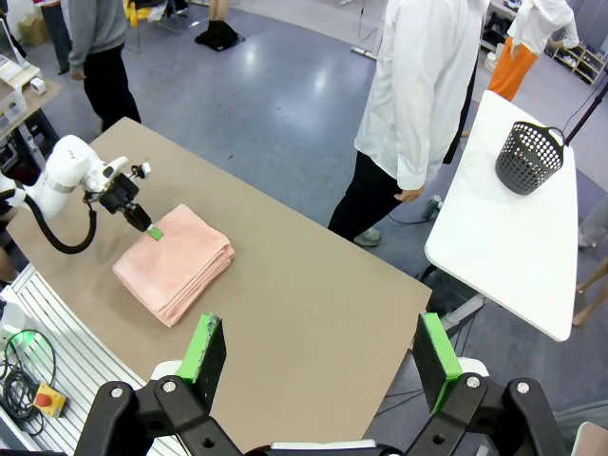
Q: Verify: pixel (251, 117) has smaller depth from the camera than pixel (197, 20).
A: yes
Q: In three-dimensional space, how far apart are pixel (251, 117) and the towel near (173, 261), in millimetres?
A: The Euclidean distance from pixel (251, 117) to the towel near (173, 261) measures 1885mm.
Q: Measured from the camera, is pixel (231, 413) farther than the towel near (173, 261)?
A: no
